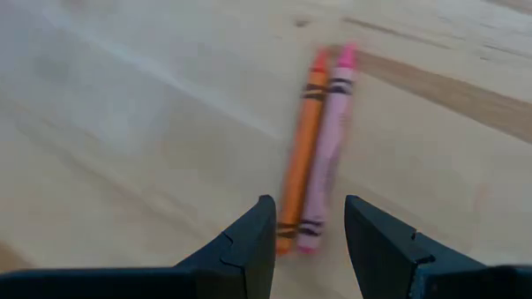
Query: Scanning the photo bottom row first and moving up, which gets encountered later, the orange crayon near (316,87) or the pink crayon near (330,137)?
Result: The orange crayon.
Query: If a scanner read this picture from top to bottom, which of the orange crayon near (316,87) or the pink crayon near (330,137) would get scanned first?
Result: The orange crayon.
